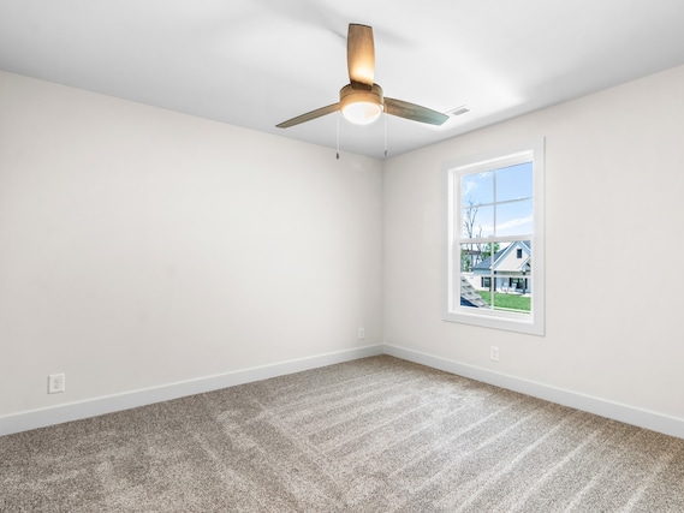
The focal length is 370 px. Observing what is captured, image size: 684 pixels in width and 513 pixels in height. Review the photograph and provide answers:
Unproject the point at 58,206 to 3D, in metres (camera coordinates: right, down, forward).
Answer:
(-2.05, -0.36, 2.71)

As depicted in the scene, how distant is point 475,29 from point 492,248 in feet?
6.99

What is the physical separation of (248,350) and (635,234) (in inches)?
131

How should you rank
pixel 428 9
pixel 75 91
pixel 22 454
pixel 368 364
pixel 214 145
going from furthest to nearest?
pixel 368 364, pixel 214 145, pixel 75 91, pixel 22 454, pixel 428 9

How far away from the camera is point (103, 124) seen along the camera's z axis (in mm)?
2873

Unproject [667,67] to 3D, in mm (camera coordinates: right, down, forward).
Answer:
(2157, -1249, 2445)

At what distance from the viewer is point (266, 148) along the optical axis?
3.73 meters

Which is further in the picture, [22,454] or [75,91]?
[75,91]

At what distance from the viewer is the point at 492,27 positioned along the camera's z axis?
2022 mm

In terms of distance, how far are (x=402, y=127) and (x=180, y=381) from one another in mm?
3029

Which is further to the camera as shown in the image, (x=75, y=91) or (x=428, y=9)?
(x=75, y=91)

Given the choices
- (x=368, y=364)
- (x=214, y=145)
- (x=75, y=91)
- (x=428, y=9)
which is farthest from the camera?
(x=368, y=364)

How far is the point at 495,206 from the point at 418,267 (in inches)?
41.4

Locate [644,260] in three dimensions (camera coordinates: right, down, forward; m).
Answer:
(2.11, 0.03, 2.57)

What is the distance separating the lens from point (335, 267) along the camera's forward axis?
426 centimetres

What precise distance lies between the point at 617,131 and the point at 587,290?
119cm

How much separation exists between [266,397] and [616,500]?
95.3 inches

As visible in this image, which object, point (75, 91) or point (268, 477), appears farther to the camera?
point (75, 91)

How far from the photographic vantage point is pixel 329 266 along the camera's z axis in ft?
13.8

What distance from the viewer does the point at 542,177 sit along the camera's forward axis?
123 inches

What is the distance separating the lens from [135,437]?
2467mm

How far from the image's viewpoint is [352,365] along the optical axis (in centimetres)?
410

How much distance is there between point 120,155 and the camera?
294 centimetres
